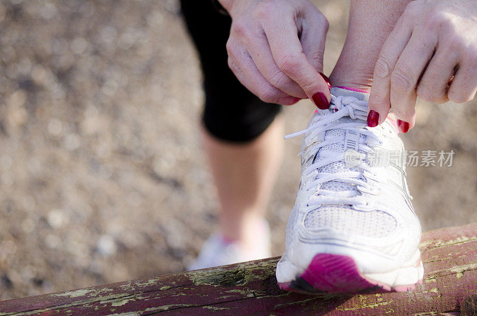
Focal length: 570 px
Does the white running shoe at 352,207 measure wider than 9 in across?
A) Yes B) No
B) No
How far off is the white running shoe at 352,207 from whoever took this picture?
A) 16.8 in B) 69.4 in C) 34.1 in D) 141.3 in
A) 16.8 in
